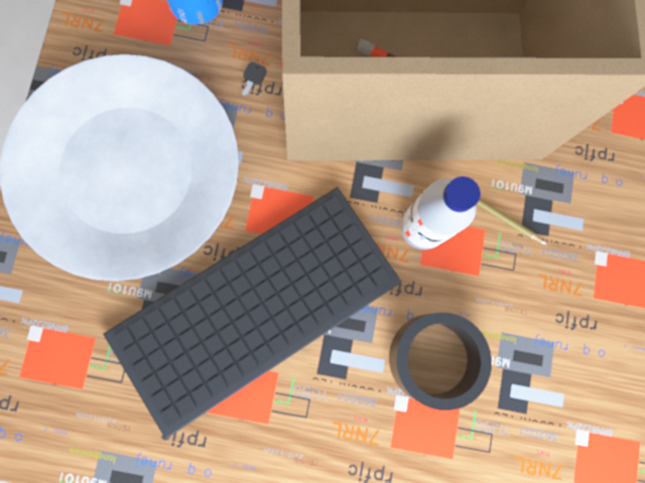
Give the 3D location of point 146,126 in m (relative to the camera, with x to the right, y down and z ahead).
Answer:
(-0.202, -0.133, 0.642)

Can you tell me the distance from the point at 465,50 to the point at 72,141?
1.555ft

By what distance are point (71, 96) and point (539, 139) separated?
51.9 cm

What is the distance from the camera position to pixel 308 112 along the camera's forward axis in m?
0.51

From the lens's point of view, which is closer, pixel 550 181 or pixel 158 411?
pixel 158 411

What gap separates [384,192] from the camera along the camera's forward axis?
2.119 feet

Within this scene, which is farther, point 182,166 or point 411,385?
point 182,166

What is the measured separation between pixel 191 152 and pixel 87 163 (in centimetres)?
11.8

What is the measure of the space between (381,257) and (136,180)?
289 millimetres

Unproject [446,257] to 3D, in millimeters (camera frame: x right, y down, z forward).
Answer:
(142, 18, 637)

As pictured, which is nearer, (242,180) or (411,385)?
(411,385)

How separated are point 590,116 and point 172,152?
1.439 ft

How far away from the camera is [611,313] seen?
0.64 meters

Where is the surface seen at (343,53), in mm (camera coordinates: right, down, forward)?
(25, -225, 668)

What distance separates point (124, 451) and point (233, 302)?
0.631 feet

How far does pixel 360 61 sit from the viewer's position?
43.5 centimetres

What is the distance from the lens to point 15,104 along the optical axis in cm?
137.6

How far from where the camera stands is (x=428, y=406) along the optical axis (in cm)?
56.2

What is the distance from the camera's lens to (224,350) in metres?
0.59

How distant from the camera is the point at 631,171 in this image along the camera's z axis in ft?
2.18

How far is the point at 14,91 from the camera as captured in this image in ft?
4.53
